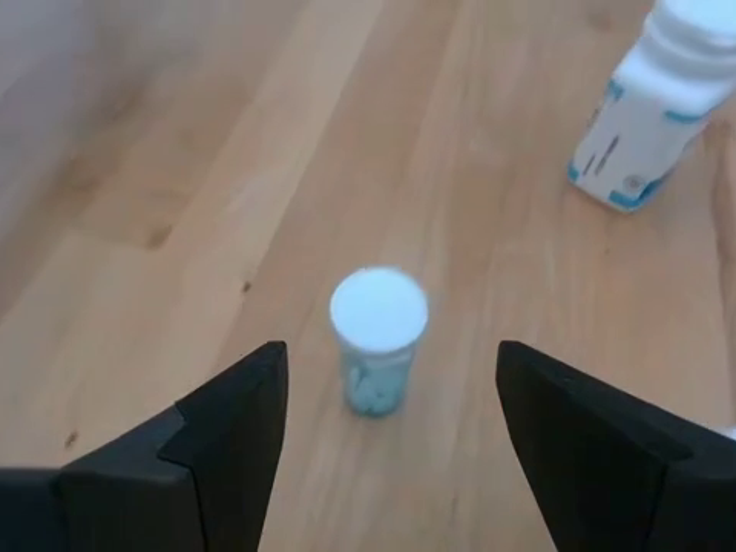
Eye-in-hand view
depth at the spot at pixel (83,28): 30.8 cm
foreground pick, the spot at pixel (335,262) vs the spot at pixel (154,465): The spot at pixel (154,465)
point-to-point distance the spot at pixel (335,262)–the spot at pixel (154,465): 15.9 cm
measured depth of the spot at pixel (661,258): 21.7 cm
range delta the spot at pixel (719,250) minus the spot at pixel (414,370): 3.3 cm
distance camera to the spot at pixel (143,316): 19.7 cm
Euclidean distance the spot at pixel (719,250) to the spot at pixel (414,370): 14.6 cm
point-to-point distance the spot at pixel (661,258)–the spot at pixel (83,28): 35.5 cm
